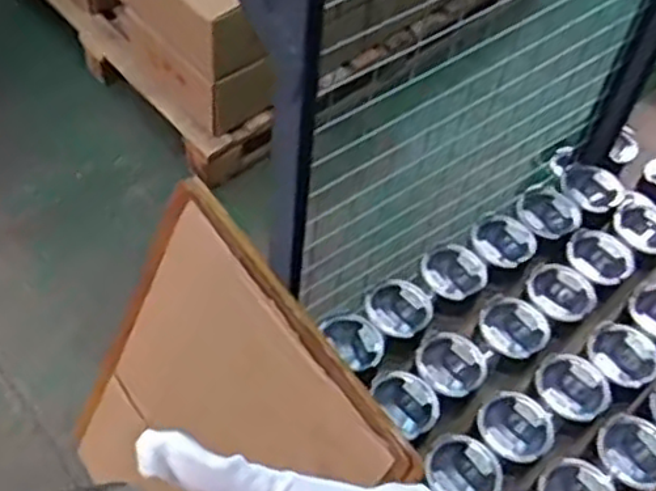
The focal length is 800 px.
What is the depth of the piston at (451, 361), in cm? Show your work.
Opposite edges: (427, 340), (477, 390)
Physical span ≈ 10.5 cm
Span in the image = √((477 - 427)² + (390 - 340)²) = 71 px
Depth = focal length · physical span / span in the image = 800 · 10.5 / 71 = 118.3 cm
